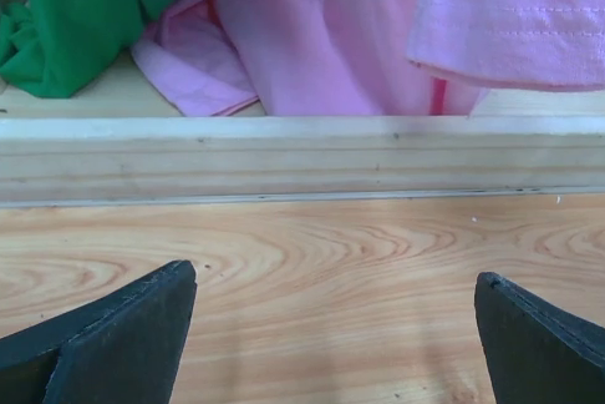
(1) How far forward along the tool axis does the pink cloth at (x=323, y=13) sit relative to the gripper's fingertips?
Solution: ~0.249 metres
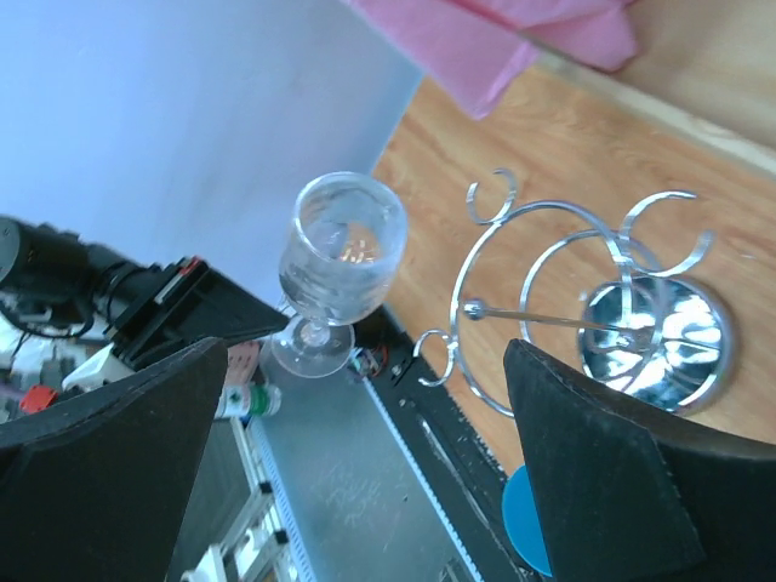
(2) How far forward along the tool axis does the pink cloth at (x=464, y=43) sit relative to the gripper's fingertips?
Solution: ~0.348 metres
